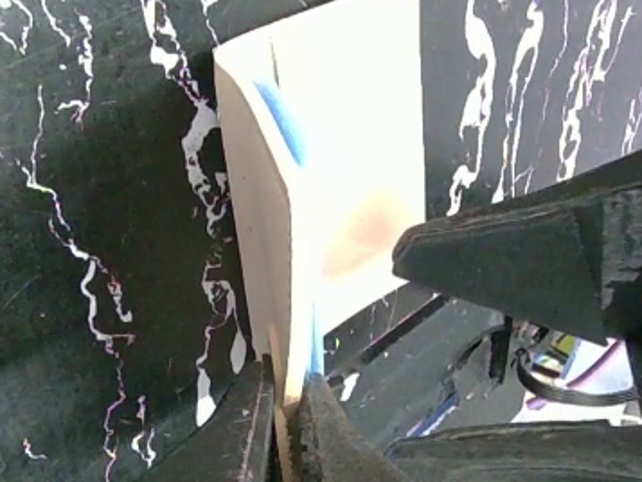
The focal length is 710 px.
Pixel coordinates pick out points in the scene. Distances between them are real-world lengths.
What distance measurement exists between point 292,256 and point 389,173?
0.132 m

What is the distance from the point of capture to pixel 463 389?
14.27 inches

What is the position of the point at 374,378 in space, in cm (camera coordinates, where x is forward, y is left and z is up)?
(29.1, -2.2, -5.7)

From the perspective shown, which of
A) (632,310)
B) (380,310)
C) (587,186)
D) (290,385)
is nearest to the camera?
(290,385)

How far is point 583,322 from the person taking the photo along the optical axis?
0.205 metres

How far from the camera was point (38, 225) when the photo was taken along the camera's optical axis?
150 mm

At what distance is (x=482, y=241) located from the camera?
0.187 meters

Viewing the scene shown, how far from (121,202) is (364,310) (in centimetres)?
12.2

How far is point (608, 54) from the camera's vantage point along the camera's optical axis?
38.0 cm

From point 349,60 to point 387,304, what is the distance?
10.3cm

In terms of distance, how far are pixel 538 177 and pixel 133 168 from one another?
0.797 ft

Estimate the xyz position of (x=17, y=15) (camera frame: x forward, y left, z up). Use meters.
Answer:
(0.135, 0.058, 0.043)

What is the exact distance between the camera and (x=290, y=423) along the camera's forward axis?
0.119 m

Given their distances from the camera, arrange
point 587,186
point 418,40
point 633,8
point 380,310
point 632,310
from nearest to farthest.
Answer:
1. point 587,186
2. point 632,310
3. point 418,40
4. point 380,310
5. point 633,8

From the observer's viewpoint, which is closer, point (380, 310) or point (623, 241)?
point (623, 241)

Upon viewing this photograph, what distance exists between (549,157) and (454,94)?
0.112m

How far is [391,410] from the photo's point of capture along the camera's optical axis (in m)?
0.311

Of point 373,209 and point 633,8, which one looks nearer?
point 373,209

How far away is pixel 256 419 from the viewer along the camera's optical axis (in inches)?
4.34

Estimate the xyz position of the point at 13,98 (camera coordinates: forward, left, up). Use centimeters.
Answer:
(13.9, 6.1, 2.8)

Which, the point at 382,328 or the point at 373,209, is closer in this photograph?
the point at 373,209

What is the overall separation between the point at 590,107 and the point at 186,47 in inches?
10.91

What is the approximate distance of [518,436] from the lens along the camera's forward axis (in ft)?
0.451
